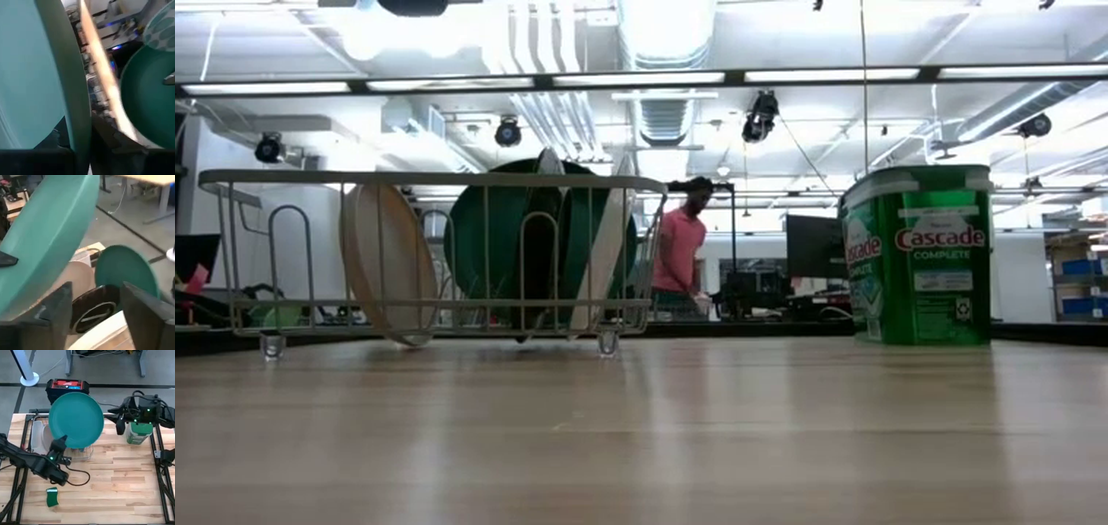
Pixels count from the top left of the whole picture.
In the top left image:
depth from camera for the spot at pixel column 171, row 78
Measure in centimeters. 29.5 centimeters
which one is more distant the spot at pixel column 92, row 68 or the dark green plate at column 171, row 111 the spot at pixel column 92, row 68
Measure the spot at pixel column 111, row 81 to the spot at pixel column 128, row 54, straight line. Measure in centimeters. 93.7 centimeters
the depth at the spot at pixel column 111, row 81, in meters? 1.848 meters
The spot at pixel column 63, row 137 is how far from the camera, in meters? 0.066 meters
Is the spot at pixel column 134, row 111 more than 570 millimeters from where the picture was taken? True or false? false
